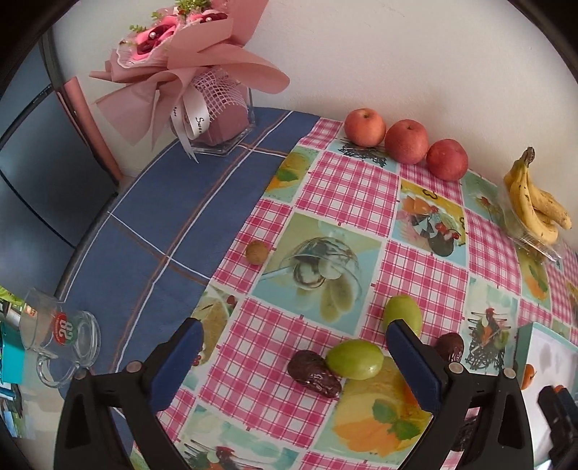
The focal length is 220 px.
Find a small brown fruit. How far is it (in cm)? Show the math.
Location: (255, 252)
Edges: (252, 264), (260, 240)
Size in the image = √((260 - 252)² + (264 - 240)²) = 25 px
Real size ≈ 2.6 cm
Depth = focal length · real size / size in the image = 220 · 2.6 / 25 = 22.9 cm
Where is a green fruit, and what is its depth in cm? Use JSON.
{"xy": [358, 359], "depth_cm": 16.1}
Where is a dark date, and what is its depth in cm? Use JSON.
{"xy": [307, 367], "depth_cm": 16.5}
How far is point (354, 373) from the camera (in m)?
0.157
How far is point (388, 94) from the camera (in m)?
0.296
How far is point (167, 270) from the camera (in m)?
0.244
